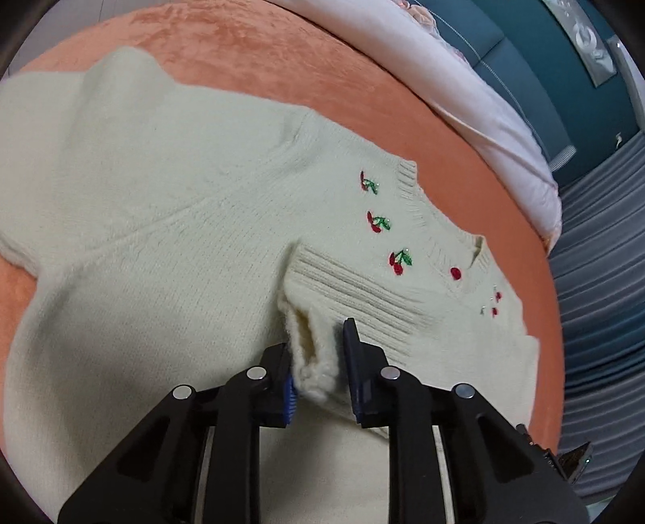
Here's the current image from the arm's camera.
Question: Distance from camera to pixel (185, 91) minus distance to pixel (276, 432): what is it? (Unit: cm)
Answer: 3.9

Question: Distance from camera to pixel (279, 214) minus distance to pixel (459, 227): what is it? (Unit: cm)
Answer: -14.6

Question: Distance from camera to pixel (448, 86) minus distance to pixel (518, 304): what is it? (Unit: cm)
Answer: 17.9

